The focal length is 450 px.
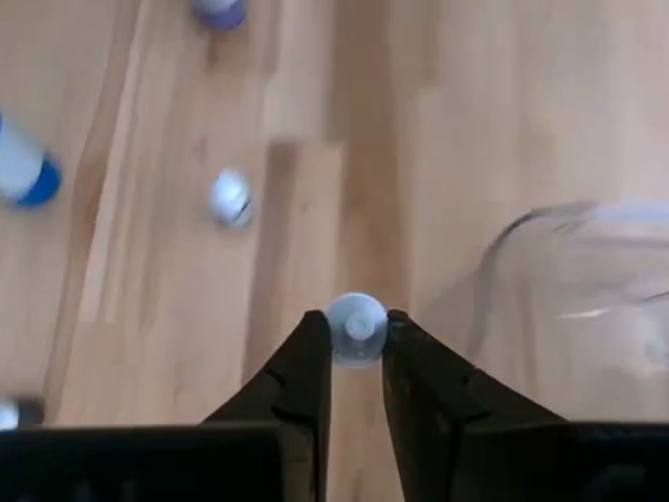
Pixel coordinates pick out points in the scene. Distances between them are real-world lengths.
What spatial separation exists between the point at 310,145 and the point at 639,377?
0.23m

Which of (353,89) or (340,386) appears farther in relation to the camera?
(353,89)

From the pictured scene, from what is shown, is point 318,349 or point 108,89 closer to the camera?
point 318,349

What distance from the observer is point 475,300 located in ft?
0.85

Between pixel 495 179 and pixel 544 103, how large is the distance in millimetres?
65

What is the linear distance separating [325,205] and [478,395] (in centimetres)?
20.0

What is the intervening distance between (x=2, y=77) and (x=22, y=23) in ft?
0.12

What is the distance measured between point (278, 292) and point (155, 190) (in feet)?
0.29

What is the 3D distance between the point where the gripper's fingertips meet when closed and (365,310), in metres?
0.01

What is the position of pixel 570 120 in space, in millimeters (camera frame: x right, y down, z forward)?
(151, -83, 295)

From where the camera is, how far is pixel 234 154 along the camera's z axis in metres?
0.26

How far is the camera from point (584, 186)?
0.935 ft

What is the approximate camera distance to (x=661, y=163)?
297mm

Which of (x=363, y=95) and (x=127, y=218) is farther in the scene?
(x=363, y=95)

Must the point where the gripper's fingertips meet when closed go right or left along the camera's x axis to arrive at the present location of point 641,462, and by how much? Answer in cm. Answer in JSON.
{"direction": "right", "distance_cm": 1.9}

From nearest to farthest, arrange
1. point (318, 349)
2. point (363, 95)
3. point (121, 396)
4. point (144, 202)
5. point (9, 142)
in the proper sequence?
point (318, 349), point (9, 142), point (121, 396), point (144, 202), point (363, 95)

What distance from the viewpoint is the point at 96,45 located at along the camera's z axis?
0.26 metres

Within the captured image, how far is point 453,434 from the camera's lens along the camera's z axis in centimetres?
6.0

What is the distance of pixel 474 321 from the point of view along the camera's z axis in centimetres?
25.6

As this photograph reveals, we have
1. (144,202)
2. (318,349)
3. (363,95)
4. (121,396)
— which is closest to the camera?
(318,349)

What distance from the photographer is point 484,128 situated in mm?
284

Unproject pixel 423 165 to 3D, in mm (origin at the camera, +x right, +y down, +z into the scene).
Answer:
(52, -51, 273)

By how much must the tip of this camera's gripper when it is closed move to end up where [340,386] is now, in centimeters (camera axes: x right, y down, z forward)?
(-0.3, 5.3, 12.9)

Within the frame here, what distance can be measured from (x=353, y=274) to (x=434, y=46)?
0.16 m

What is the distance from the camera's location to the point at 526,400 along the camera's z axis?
6.5cm

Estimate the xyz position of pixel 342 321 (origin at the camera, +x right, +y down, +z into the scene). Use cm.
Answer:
(0.2, 1.5, 10.0)

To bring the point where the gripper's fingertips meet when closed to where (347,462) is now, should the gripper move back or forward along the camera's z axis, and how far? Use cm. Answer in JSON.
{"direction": "forward", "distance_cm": 12.1}
